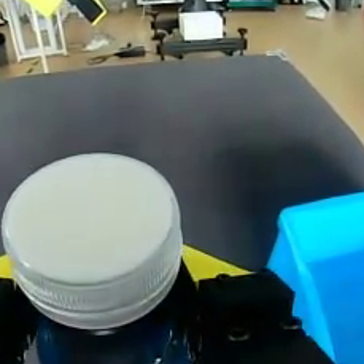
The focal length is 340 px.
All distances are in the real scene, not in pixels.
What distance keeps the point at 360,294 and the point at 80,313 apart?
0.260m

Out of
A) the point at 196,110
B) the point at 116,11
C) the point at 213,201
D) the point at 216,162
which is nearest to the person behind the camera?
the point at 213,201

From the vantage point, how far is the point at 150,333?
8.8 centimetres

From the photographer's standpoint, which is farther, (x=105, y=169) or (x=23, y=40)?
(x=23, y=40)

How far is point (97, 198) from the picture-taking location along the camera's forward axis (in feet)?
0.250

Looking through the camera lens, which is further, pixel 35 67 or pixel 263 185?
pixel 35 67

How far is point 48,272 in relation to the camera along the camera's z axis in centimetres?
6.5

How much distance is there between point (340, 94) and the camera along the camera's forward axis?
1.977 metres

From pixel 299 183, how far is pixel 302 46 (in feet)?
8.559

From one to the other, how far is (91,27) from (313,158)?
324.2 cm

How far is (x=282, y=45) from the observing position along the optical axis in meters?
2.558

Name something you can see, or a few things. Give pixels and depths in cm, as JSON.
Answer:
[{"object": "cap", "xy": [96, 232], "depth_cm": 7.1}]

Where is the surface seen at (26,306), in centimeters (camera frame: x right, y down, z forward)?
(-4.3, 3.8, 8.6)

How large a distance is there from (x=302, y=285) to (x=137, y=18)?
358.3 centimetres

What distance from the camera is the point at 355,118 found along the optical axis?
178.1cm

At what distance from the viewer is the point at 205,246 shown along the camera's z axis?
302 mm

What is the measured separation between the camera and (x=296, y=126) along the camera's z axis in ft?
1.435

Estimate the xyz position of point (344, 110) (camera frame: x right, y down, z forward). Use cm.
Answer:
(100.0, -38.8, 184.7)
